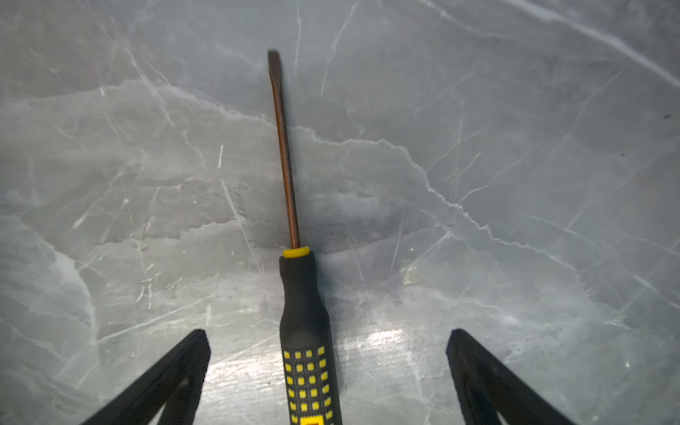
Where is the screwdriver at pixel (312, 399) left-right relative to the gripper fingers, and how far? Report lengths in cm. left by 0.9 centimetres
Homework: in the wrist camera image, how far above or below the gripper axis is the screwdriver at pixel (312, 399)? Report lengths in cm. down by 3.8 centimetres
